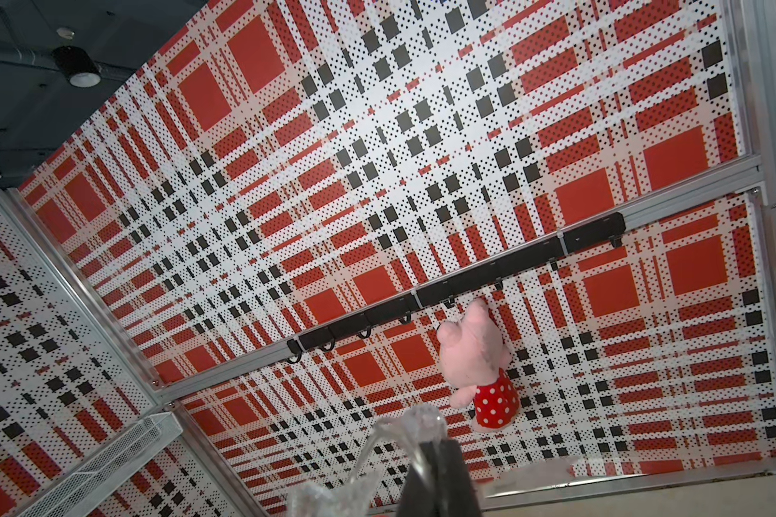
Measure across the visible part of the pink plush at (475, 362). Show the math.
Physical span ≈ 17.6 cm
Opposite edges: (462, 318), (495, 429)
Span in the image = sqrt((495 - 462)^2 + (429 - 318)^2) = 116 px
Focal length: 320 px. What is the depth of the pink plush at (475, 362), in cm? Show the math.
Distance from the camera = focal length * physical span / span in the image = 320 * 17.6 / 116 = 48.6 cm
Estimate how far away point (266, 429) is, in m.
0.79
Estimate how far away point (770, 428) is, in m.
0.53
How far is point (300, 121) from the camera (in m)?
0.50
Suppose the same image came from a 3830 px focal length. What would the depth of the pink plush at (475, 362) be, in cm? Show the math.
Distance from the camera = focal length * physical span / span in the image = 3830 * 17.6 / 116 = 581.1 cm
